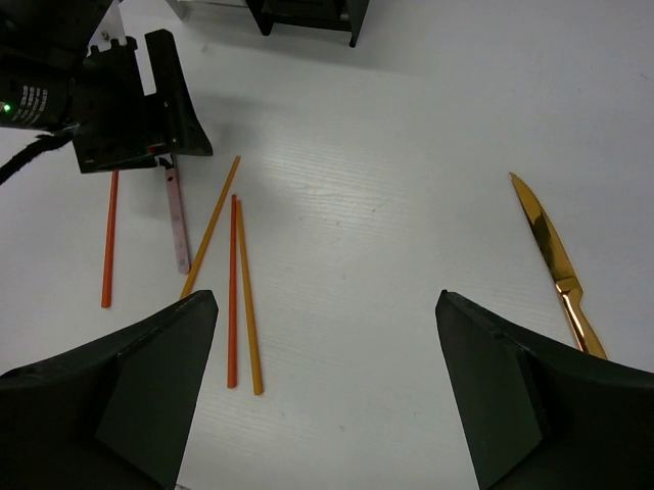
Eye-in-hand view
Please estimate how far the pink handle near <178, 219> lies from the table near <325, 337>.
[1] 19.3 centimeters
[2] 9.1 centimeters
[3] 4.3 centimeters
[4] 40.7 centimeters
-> 1
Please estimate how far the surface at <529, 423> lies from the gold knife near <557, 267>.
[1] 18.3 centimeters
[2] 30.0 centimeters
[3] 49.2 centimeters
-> 2
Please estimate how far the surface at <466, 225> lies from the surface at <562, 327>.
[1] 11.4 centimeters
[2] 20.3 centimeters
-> 1
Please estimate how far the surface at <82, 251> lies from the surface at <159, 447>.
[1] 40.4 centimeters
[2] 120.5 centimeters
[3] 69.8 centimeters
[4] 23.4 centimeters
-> 1
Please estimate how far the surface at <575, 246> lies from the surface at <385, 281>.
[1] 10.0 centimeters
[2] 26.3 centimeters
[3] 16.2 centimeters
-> 3
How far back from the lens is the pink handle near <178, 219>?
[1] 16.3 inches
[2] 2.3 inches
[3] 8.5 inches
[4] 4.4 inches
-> 1
